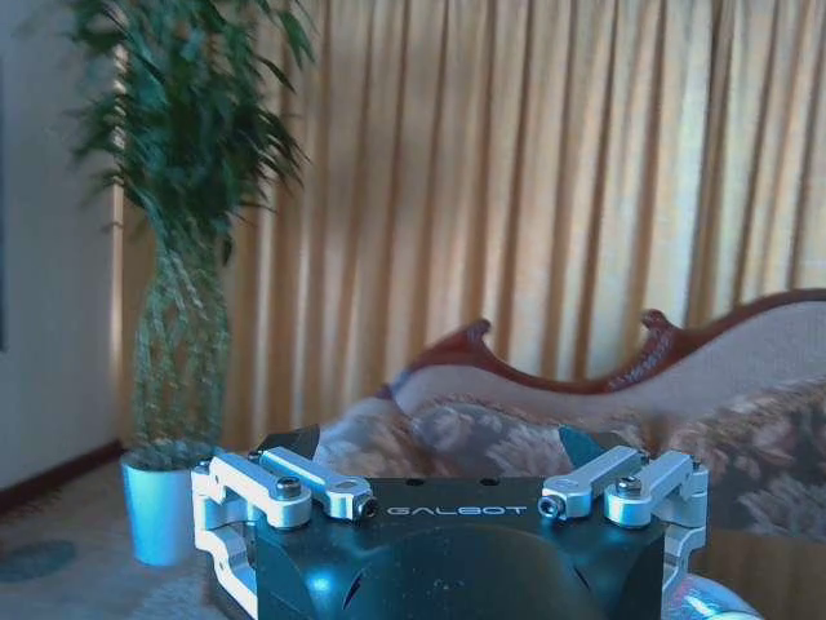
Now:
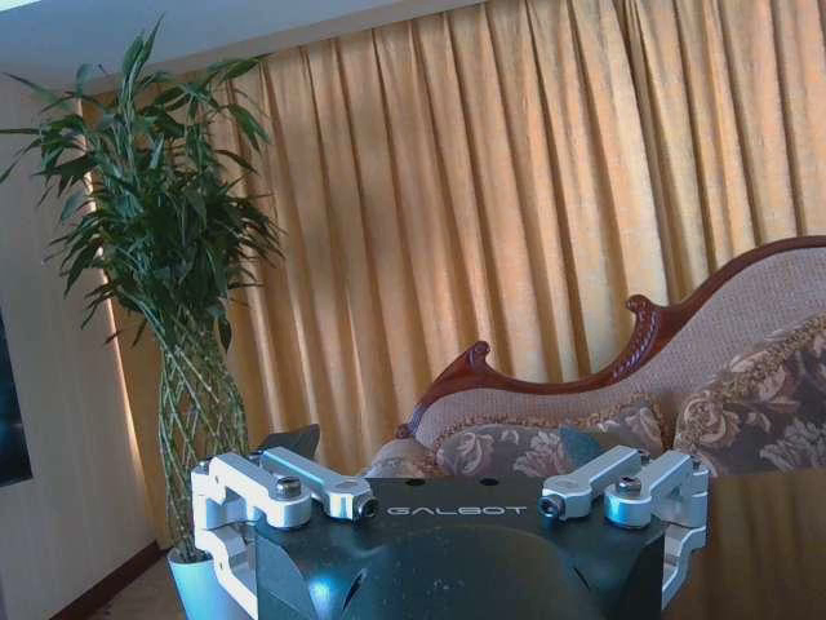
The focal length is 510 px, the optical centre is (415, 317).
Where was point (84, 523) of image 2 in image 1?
[51, 407]
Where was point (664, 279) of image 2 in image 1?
[685, 300]
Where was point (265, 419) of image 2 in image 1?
[250, 345]
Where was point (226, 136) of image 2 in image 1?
[270, 44]
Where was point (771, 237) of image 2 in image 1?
[806, 283]
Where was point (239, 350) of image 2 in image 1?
[237, 271]
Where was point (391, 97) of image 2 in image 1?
[452, 45]
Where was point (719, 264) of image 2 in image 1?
[745, 298]
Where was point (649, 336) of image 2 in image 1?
[656, 354]
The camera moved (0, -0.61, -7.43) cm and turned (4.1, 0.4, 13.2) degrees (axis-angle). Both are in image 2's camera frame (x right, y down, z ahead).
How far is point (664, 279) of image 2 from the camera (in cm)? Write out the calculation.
In image 1: (685, 300)
Lens distortion: small
Without the rotation = (685, 300) rotated by (-4.1, -0.4, -13.2) degrees = (673, 276)
Parallax in x = 673 - 664 = 9 px, too small to triangulate
Estimated depth ≈ 214.0 cm
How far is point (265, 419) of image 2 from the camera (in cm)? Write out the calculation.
In image 1: (250, 345)
Lens distortion: small
Without the rotation = (250, 345) rotated by (-4.1, -0.4, -13.2) degrees = (260, 420)
Parallax in x = 260 - 265 = -5 px, too small to triangulate
Estimated depth ≈ 247.9 cm
